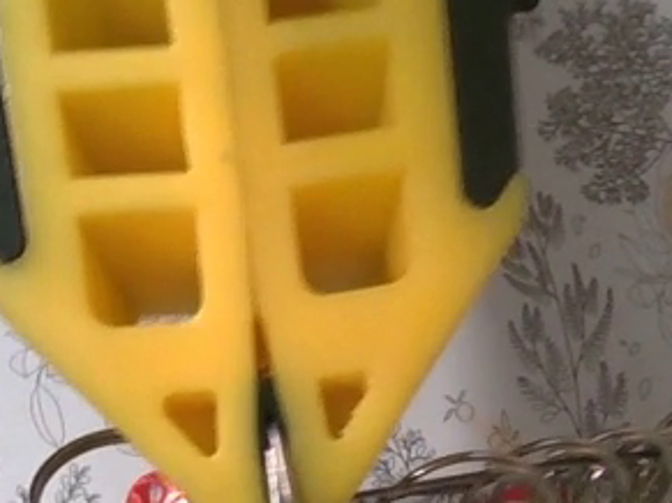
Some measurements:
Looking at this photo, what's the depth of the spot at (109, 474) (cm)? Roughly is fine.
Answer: Maybe 26 cm.
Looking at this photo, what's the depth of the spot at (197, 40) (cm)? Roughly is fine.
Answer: Maybe 8 cm.
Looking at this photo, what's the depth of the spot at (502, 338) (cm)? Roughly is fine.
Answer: Maybe 29 cm.
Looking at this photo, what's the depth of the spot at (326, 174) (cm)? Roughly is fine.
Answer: Maybe 8 cm.
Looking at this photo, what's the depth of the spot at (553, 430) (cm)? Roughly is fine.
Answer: Maybe 28 cm.
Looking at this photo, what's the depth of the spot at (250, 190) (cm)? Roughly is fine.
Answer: Maybe 8 cm.
